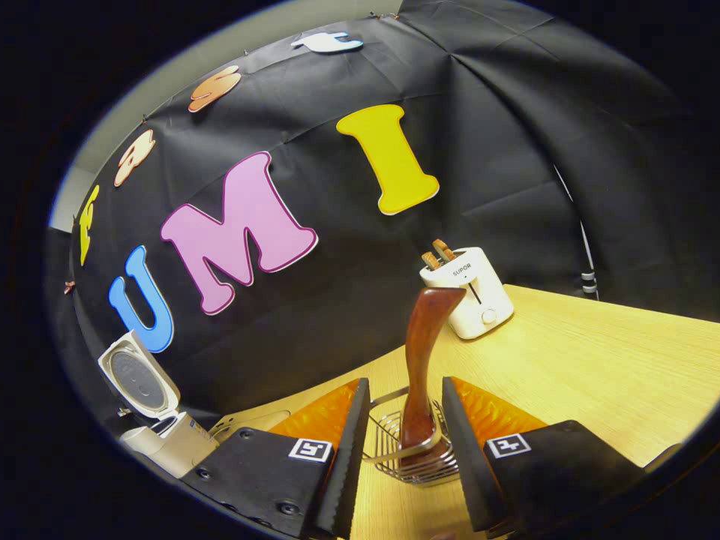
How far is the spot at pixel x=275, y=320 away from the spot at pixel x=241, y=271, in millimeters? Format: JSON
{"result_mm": 164}

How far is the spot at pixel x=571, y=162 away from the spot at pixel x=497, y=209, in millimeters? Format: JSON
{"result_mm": 251}

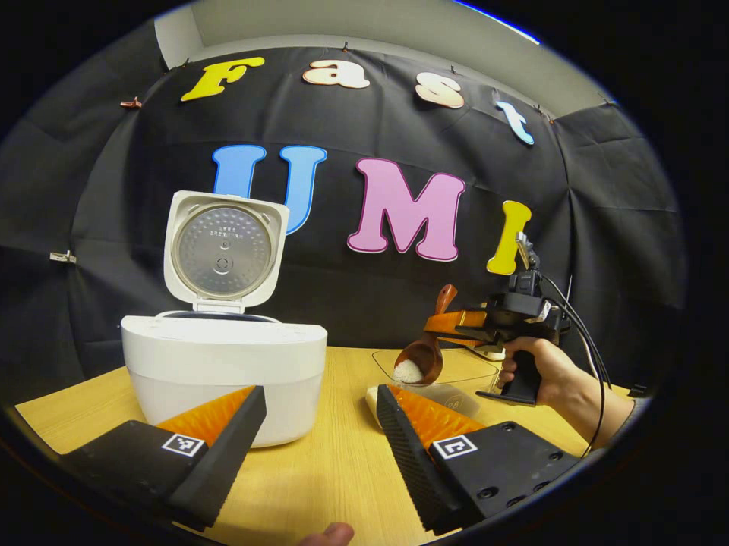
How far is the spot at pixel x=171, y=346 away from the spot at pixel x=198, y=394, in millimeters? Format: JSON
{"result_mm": 58}

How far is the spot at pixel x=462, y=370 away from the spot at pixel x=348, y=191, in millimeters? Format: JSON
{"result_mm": 660}

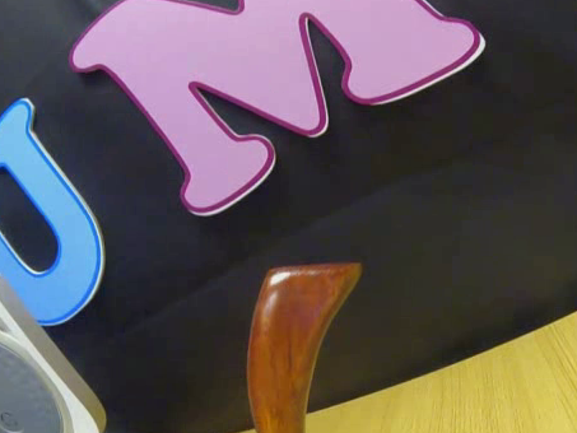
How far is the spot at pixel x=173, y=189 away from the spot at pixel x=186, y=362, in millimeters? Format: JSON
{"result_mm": 282}

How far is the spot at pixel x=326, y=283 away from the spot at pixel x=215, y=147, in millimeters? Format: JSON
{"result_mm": 351}

